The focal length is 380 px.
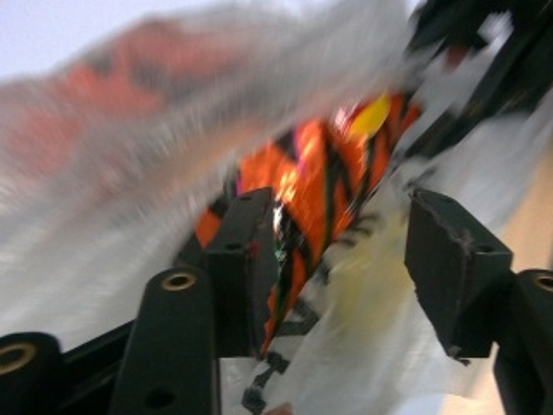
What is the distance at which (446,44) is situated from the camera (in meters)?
0.23

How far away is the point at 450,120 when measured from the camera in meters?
0.20

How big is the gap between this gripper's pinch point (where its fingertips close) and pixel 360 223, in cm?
11.2

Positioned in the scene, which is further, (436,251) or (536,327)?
(436,251)

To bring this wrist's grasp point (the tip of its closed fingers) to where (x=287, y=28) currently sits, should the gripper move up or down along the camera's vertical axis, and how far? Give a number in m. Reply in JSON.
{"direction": "up", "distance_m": 0.173}

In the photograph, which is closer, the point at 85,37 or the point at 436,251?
the point at 436,251

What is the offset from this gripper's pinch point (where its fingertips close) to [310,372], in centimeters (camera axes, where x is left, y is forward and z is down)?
(0.3, 6.9, 7.3)

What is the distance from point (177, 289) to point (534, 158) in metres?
0.28

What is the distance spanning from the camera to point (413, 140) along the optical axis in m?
0.23

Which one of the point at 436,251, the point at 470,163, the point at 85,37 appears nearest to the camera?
the point at 436,251

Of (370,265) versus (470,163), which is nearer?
(370,265)

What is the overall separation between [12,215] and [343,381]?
216 mm

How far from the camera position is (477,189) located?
0.24m

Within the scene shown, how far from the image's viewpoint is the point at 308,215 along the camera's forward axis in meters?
0.17

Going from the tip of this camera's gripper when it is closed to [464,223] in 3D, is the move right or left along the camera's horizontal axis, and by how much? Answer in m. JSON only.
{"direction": "right", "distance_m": 0.023}

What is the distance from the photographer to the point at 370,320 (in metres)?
0.19

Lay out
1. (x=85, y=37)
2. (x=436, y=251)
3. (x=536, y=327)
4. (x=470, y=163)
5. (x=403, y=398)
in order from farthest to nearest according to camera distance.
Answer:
1. (x=85, y=37)
2. (x=470, y=163)
3. (x=403, y=398)
4. (x=436, y=251)
5. (x=536, y=327)

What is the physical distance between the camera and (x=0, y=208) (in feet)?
0.80

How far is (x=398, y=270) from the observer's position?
0.21 metres

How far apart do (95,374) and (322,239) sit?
12.0 centimetres

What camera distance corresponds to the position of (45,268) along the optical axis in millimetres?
220

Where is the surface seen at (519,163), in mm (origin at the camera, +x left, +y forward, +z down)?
(-172, 251, -31)

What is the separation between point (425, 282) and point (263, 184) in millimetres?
92

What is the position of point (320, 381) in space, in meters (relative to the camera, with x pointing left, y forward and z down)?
(-0.022, 0.178, 0.083)

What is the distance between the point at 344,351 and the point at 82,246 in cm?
16.0

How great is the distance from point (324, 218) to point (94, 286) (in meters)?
0.13

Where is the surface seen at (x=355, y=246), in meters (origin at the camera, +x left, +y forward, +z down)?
(-0.046, 0.213, 0.022)
